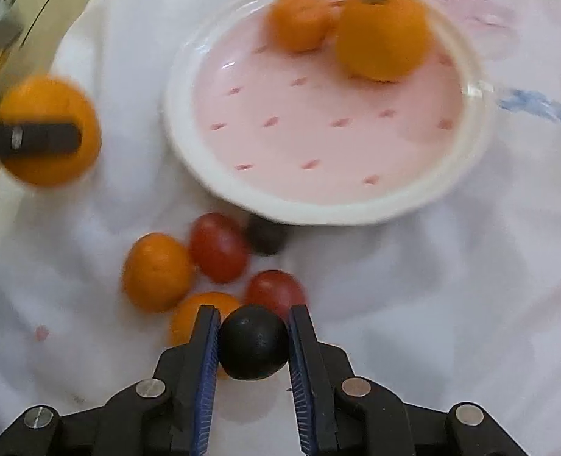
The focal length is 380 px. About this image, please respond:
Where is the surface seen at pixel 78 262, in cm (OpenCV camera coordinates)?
(-13.0, 2.3, 21.8)

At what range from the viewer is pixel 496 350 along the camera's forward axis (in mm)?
153

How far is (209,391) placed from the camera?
0.280 feet

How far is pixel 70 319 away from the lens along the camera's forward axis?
0.672 ft

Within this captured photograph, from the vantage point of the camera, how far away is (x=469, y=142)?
178 millimetres

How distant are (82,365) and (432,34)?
308 millimetres

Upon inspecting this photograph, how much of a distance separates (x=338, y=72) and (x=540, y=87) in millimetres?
138

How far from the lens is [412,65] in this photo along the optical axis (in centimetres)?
20.2

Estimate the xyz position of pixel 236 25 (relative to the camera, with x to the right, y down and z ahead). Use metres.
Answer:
(-0.030, -0.146, 0.243)

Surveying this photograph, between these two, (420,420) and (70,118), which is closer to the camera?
(420,420)

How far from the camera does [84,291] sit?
0.695ft

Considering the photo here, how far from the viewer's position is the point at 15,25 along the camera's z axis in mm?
1244

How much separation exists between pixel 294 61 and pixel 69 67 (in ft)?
0.625

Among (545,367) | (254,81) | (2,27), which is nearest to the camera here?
(545,367)

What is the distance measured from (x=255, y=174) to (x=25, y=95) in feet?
0.447

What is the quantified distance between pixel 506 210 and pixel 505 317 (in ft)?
0.185

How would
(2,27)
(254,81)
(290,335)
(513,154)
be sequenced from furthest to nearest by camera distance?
(2,27) > (254,81) > (513,154) > (290,335)

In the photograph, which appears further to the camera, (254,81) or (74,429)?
(254,81)

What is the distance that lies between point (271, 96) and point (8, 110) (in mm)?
163

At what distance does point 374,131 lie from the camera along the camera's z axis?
21.6cm

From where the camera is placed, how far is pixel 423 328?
170mm

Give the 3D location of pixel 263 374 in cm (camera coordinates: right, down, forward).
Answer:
(-0.5, 4.5, 11.0)
